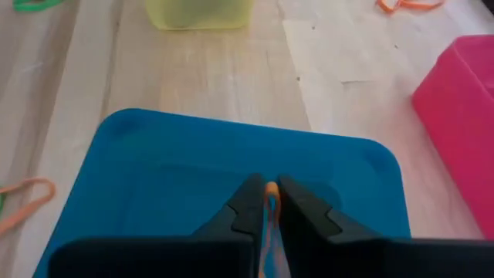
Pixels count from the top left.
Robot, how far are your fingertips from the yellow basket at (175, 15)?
23.6 centimetres
